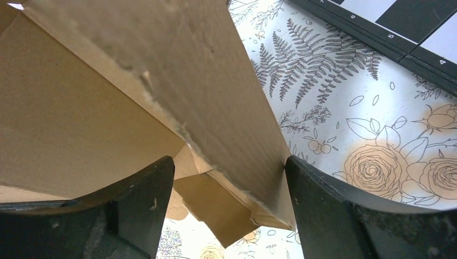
Find the depth of the box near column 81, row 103. No need to be exact.
about 15 cm
Is the tool tip left of the chessboard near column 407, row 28? Reply YES or NO.
YES
Figure out whether the box lies left or right of the hand.
left
